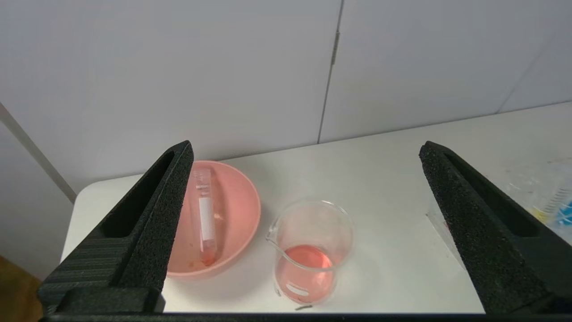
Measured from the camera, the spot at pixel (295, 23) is 34.4 centimetres away.
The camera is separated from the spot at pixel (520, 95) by 57.6 centimetres.
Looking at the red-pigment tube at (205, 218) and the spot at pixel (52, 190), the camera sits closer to the red-pigment tube at (205, 218).
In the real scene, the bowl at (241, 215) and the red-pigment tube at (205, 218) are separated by 4.6 centimetres, point to point.
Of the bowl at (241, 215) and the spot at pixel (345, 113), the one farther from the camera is the spot at pixel (345, 113).
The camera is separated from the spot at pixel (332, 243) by 34.6 centimetres.
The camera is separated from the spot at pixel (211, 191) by 38.8 centimetres.
